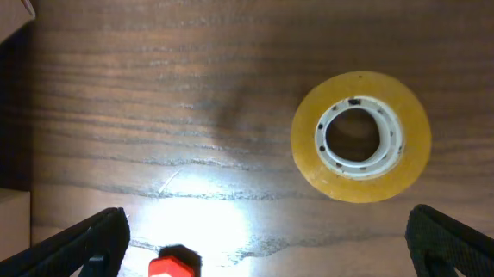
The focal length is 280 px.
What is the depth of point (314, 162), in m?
0.119
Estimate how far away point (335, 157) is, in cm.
12.8
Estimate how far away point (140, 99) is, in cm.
14.4
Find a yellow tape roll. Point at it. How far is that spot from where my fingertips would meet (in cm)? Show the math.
Where the fingertips would meet: pixel (259, 228), depth ≈ 9.5 cm
Yellow tape roll: pixel (366, 181), depth ≈ 11.7 cm
Ahead = object depth - fingertip depth = 11.7 - 9.5 = 2.2 cm
Right of the fingertips ≈ 4.5 cm
Down from the fingertips ≈ -1.1 cm
Total distance = sqrt(ahead^2 + right^2 + down^2) = sqrt(2.2^2 + 4.5^2 + (-1.1)^2) = 5.1 cm
